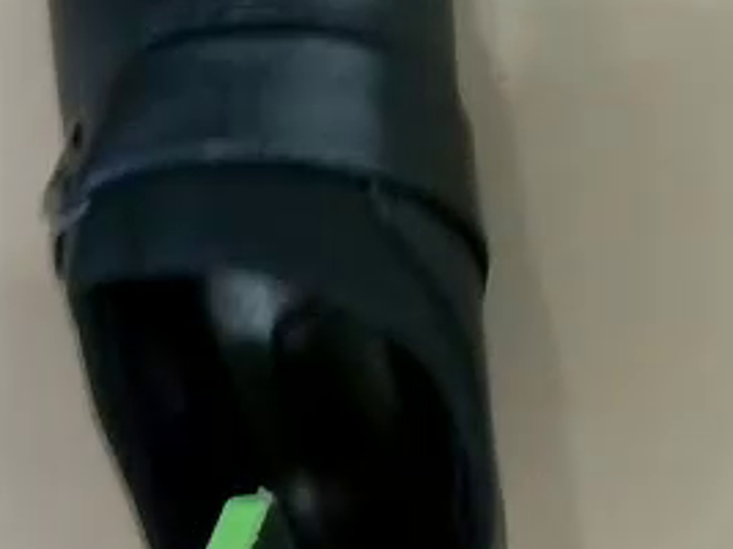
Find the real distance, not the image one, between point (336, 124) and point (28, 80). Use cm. approximately 12.3 centimeters
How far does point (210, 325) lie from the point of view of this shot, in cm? approximately 16.6 centimeters
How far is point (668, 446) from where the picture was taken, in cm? approximately 25.3 centimeters
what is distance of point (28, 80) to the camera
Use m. approximately 0.241 meters
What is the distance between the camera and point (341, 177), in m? approximately 0.152 meters
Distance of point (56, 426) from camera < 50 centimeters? yes
